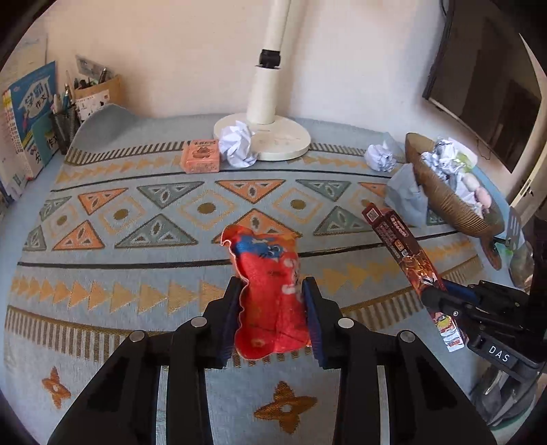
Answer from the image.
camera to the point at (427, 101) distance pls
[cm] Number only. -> 37.1
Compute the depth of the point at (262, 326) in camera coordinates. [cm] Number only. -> 9.6
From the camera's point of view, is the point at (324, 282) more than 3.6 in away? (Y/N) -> Y
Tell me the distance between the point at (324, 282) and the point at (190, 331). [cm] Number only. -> 13.5
